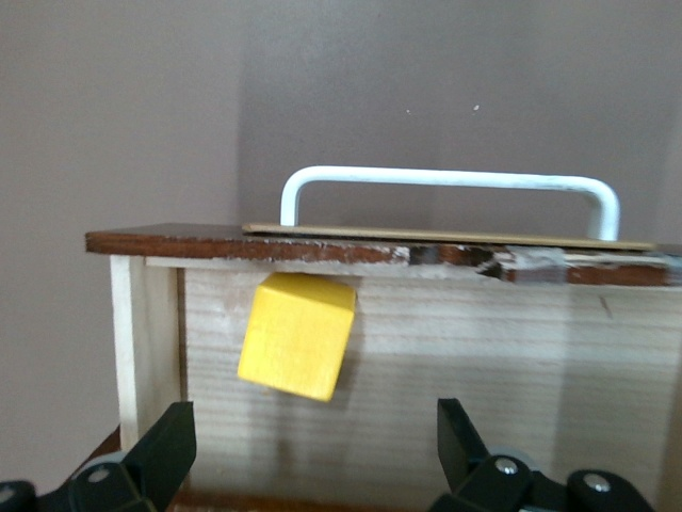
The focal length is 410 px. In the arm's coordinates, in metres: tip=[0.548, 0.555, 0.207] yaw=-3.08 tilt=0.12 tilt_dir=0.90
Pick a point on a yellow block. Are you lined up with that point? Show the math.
Yellow block: pixel (302, 312)
Spot straight below the gripper: (327, 363)
Offset right in the image ≈ -0.011 m
Offset up in the image ≈ 0.027 m
Image right, in the arm's axes = (cos(yaw), sin(yaw)) = (cos(-3.08), sin(-3.08)) = (-0.998, -0.062)
Image up, in the arm's axes = (-sin(yaw), cos(yaw)) = (0.062, -0.998)
Move = offset right * image right + offset up * image up = -0.011 * (-0.998, -0.062) + 0.027 * (0.062, -0.998) = (0.013, -0.026) m
Target = tip + move = (0.548, 0.555) + (0.013, -0.026) = (0.561, 0.529) m
Distance to move = sqrt(0.013^2 + (-0.026)^2) = 0.029 m
Lined up (within 0.02 m)? 0.029 >= 0.02, so no
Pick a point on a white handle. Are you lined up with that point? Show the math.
White handle: pixel (604, 218)
Spot straight below the gripper: (327, 363)
Offset right in the image ≈ 0.135 m
Offset up in the image ≈ 0.069 m
Image right, in the arm's axes = (cos(yaw), sin(yaw)) = (cos(-3.08), sin(-3.08)) = (-0.998, -0.062)
Image up, in the arm's axes = (-sin(yaw), cos(yaw)) = (0.062, -0.998)
Move = offset right * image right + offset up * image up = 0.135 * (-0.998, -0.062) + 0.069 * (0.062, -0.998) = (-0.130, -0.077) m
Target = tip + move = (0.548, 0.555) + (-0.130, -0.077) = (0.418, 0.478) m
Distance to move = sqrt((-0.130)^2 + (-0.077)^2) = 0.151 m
Lined up (within 0.02 m)? 0.151 >= 0.02, so no
